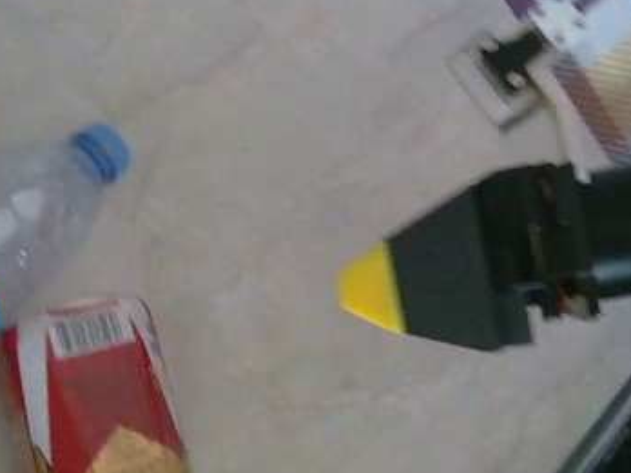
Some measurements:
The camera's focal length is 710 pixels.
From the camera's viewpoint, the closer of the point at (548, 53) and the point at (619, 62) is the point at (548, 53).
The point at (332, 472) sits 420 millimeters from the camera.
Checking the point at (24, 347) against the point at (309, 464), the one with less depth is the point at (24, 347).
